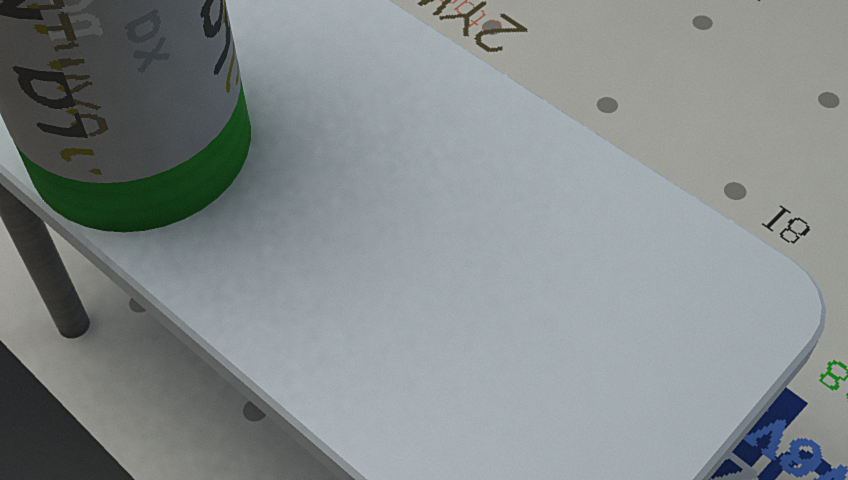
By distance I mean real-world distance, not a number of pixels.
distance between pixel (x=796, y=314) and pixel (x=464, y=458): 6 centimeters
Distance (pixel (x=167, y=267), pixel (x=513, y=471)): 7 centimeters
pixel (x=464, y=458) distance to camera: 20 centimeters
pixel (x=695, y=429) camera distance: 20 centimeters
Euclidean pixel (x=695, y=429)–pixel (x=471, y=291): 5 centimeters
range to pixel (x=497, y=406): 21 centimeters
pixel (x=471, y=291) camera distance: 22 centimeters
